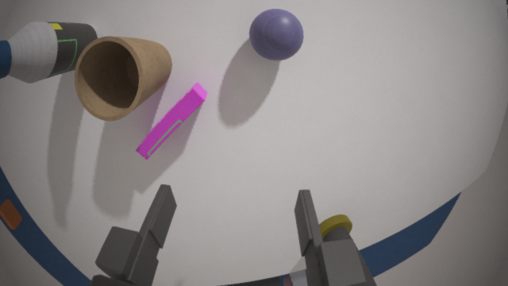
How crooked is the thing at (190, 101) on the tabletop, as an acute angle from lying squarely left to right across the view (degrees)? 40°
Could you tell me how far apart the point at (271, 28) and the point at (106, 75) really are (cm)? 17 centimeters
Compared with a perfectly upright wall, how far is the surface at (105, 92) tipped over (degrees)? 1°
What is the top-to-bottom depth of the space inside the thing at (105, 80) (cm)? 9 centimeters
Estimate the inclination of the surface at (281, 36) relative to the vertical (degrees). 80°
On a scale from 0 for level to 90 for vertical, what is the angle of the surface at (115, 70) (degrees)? 88°
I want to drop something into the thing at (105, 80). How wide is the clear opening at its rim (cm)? 6 centimeters
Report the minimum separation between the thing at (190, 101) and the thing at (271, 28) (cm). 7 centimeters
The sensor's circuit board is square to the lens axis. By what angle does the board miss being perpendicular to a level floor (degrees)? 62°
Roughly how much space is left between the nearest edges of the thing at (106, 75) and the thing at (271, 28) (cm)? 9 centimeters
